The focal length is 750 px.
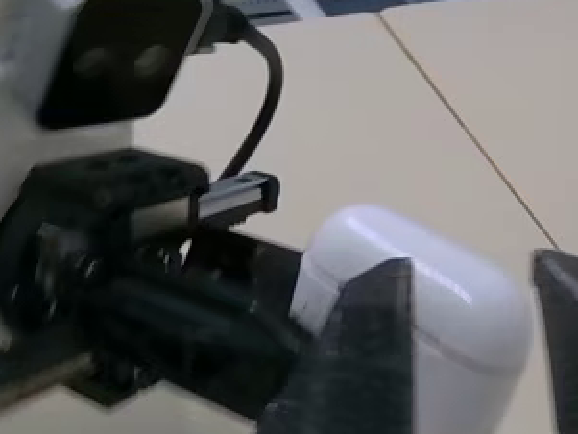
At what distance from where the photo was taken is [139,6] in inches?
7.04

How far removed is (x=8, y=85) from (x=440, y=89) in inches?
16.73

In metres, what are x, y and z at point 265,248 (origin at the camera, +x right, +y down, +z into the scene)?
(-0.006, 0.009, 0.217)

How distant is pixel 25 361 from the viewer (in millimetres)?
178

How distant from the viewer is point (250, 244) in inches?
8.64

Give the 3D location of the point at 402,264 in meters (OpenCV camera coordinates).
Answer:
(0.014, 0.006, 0.090)

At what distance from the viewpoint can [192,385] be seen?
17.4 cm

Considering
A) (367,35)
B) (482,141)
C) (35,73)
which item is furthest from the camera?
(367,35)

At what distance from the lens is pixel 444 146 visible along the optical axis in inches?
19.74

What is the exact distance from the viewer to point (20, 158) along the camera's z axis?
204mm

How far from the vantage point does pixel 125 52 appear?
186 millimetres

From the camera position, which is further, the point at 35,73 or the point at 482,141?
the point at 482,141

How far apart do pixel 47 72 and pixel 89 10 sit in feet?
0.06

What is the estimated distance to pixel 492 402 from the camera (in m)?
0.12

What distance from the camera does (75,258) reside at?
187 mm

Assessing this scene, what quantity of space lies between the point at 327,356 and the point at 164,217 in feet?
0.45

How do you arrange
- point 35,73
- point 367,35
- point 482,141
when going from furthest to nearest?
1. point 367,35
2. point 482,141
3. point 35,73

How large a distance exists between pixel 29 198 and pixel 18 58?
0.04 m

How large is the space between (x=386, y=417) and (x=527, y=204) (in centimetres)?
39.9

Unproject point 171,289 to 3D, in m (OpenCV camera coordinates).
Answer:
(-0.027, 0.017, 0.182)

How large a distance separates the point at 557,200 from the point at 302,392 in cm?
40.5
